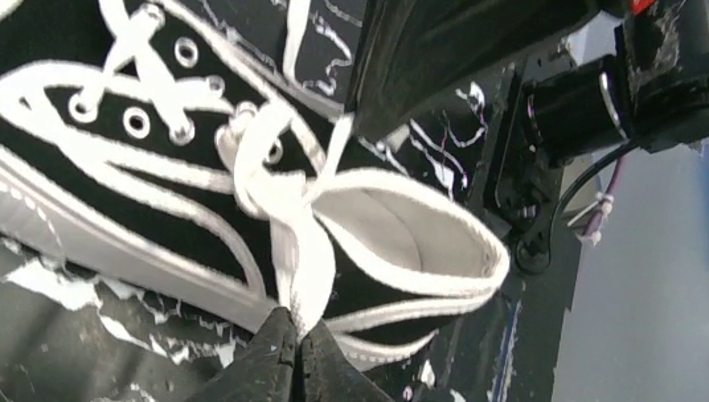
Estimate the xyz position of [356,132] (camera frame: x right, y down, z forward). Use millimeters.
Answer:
(0, -22, 196)

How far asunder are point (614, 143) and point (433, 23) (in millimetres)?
274

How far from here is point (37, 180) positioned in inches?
6.30

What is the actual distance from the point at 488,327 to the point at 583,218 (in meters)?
0.167

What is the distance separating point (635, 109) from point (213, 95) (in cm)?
28.4

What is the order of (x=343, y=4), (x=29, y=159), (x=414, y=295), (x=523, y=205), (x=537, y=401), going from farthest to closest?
(x=523, y=205)
(x=537, y=401)
(x=343, y=4)
(x=414, y=295)
(x=29, y=159)

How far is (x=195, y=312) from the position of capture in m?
0.221

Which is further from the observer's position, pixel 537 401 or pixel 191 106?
pixel 537 401

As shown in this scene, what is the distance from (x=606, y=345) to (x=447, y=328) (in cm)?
19.3

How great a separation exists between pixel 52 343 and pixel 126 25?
0.107m

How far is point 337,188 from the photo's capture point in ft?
0.674

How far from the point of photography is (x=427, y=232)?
9.12 inches

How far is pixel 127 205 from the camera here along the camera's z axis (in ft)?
0.559

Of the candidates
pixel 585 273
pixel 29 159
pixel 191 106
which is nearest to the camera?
pixel 29 159

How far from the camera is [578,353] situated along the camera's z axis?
16.48 inches

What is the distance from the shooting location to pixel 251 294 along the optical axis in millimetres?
195

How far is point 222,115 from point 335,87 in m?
0.131

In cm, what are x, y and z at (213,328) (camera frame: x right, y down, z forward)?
(-5.7, 5.2, 22.5)

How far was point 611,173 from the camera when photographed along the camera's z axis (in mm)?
530

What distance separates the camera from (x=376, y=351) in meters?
0.227

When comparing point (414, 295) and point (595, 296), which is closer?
point (414, 295)

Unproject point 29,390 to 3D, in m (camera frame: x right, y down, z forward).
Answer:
(-0.106, 0.062, 0.173)

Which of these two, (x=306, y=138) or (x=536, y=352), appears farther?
(x=536, y=352)
